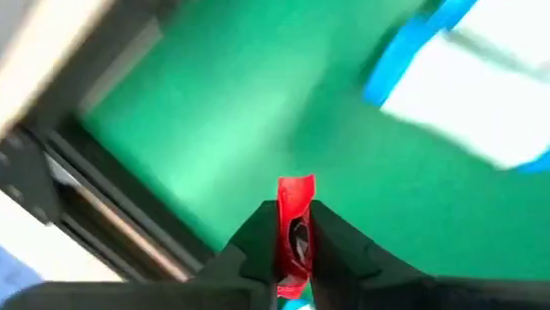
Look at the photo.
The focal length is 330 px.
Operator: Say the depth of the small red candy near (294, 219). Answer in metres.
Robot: around 0.092 metres
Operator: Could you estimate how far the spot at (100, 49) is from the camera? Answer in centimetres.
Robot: around 15.5 centimetres
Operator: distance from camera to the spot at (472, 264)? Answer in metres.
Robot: around 0.199 metres
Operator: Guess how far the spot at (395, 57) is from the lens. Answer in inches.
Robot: around 5.5 inches
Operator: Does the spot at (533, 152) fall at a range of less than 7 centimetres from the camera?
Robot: no
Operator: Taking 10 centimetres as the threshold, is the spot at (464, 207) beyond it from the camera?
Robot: yes
